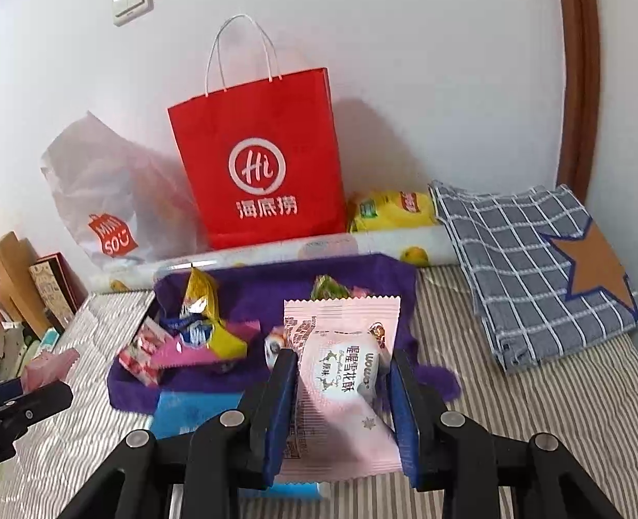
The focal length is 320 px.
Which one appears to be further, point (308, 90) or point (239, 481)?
point (308, 90)

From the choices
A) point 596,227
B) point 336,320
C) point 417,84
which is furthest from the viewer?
point 417,84

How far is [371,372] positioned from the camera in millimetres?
103

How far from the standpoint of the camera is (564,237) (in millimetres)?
376

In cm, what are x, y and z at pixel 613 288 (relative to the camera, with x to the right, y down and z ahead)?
(39.8, 3.2, 29.2)

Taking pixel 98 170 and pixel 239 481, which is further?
pixel 98 170

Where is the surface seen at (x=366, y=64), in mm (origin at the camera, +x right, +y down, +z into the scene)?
(71, -321, 450)

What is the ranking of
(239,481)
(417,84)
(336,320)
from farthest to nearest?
1. (417,84)
2. (336,320)
3. (239,481)

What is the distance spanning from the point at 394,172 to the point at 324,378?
20.16 inches

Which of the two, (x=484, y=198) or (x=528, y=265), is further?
(x=484, y=198)

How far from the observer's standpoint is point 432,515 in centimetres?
18.3

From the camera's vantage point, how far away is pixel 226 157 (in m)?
0.428

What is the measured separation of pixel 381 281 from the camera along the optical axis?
1.278ft

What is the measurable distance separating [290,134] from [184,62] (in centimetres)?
27.8

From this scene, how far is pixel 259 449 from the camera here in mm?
67

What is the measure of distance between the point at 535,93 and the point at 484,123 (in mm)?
130

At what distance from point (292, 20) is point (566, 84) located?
1.688ft

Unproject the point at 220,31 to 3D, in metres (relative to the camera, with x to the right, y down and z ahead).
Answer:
(-0.169, -0.379, 0.411)

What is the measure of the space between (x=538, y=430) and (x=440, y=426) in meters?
0.258

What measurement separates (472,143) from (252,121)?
386 mm

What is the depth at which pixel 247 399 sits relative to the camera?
86mm

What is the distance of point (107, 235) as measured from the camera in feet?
1.534

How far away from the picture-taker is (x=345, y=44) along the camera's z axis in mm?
431
